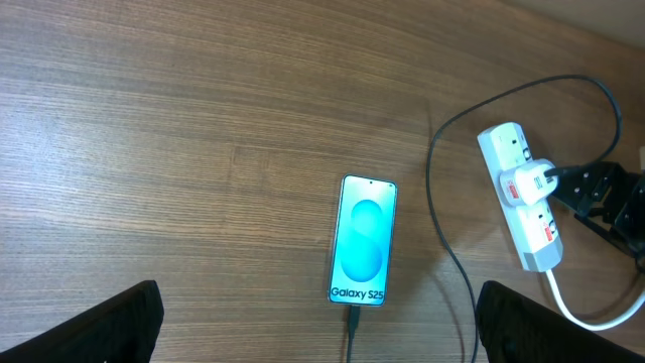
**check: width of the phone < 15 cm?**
yes

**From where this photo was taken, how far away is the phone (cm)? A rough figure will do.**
39 cm

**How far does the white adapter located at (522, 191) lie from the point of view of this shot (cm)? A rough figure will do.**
40 cm

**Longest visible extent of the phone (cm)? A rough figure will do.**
14 cm

